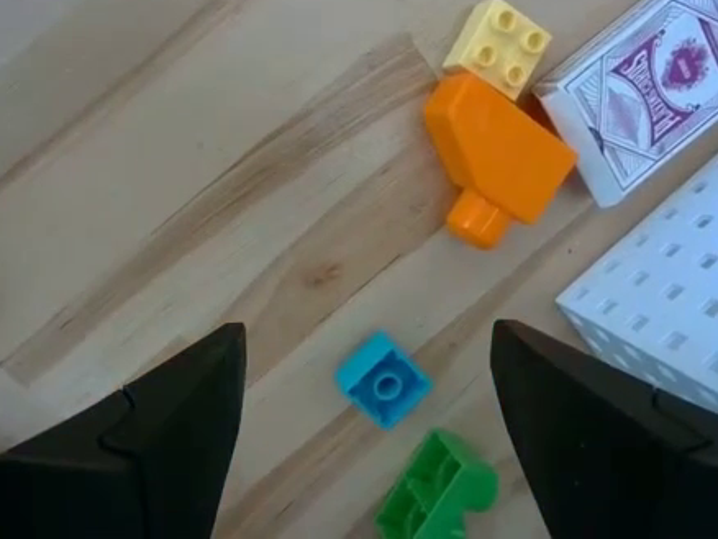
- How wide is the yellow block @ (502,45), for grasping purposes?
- Roughly 35mm
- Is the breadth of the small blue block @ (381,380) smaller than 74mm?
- Yes
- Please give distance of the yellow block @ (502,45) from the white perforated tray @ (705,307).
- Roughly 135mm
